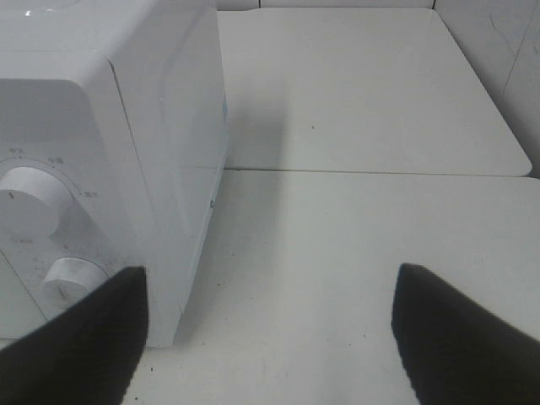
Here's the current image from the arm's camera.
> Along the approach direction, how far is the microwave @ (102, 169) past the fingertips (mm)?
112 mm.
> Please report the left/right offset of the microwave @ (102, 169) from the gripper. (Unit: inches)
3.4 in to the left.
